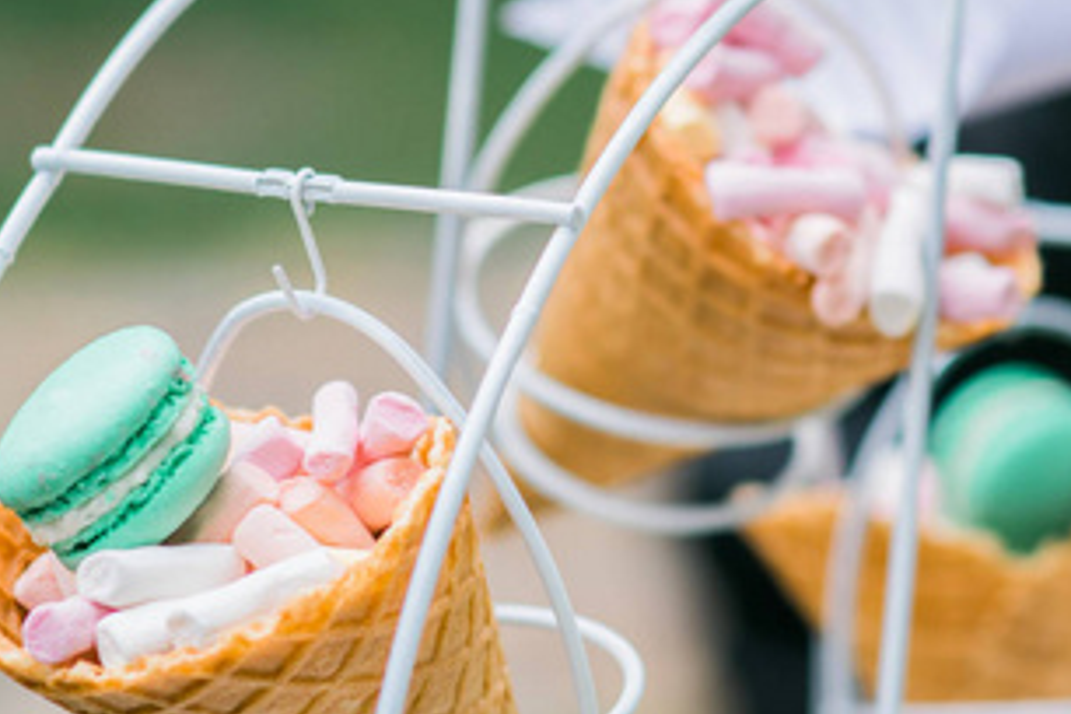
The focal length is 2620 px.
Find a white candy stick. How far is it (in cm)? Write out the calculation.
Pixel: (250, 596)
Endpoints: (99, 628), (337, 558)
Size in pixels = sqrt((337 - 99)^2 + (628 - 558)^2) = 248 px
Actual size ≈ 4.4 cm
Depth = focal length * actual size / size in pixels = 2620 * 4.4 / 248 = 46.5 cm
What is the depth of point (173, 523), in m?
0.488
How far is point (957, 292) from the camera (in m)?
0.607
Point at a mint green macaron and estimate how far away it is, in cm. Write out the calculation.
Pixel: (110, 446)
Endpoints: (29, 526), (190, 372)
Size in pixels = sqrt((190 - 29)^2 + (526 - 372)^2) = 223 px
Actual size ≈ 4.1 cm
Depth = focal length * actual size / size in pixels = 2620 * 4.1 / 223 = 48.2 cm
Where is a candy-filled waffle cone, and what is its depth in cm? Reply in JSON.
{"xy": [309, 698], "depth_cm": 47.8}
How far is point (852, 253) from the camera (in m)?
0.603
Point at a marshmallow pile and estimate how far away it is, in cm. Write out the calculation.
Pixel: (239, 537)
Endpoints: (33, 656), (428, 421)
Size in pixels = sqrt((428 - 33)^2 + (656 - 421)^2) = 460 px
Actual size ≈ 8.5 cm
Depth = focal length * actual size / size in pixels = 2620 * 8.5 / 460 = 48.4 cm
